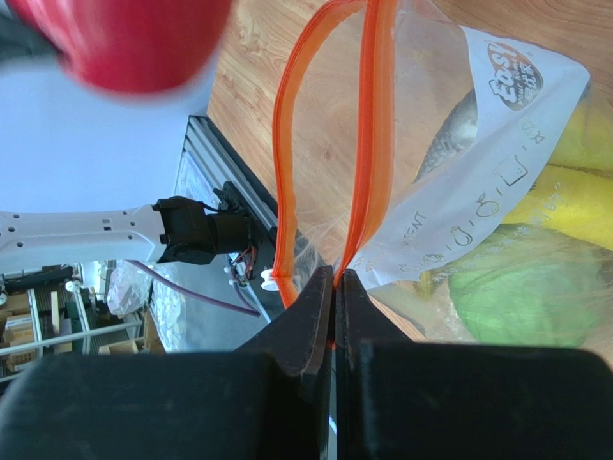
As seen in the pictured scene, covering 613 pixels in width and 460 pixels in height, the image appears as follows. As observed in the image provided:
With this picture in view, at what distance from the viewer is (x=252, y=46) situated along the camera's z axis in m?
0.623

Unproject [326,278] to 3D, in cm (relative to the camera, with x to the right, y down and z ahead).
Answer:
(0.7, 1.5, 13.2)

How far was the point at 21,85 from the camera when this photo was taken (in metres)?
0.648

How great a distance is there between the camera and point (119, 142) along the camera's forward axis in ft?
2.609

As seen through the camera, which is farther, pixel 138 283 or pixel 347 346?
pixel 138 283

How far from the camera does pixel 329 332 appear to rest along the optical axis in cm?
9.5

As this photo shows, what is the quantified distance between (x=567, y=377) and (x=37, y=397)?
0.138 feet

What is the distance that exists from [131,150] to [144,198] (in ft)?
0.414

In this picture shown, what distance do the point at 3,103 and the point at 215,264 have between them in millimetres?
409

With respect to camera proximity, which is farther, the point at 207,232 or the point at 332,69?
the point at 207,232

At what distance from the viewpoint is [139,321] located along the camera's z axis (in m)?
4.354

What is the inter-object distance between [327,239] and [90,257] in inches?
11.26

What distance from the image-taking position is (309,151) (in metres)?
0.527

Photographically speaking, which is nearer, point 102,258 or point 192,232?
point 102,258

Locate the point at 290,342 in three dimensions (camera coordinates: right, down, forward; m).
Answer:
(-0.003, 0.023, 0.083)

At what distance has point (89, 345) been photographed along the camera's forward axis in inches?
163.09

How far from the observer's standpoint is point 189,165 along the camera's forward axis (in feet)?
2.782
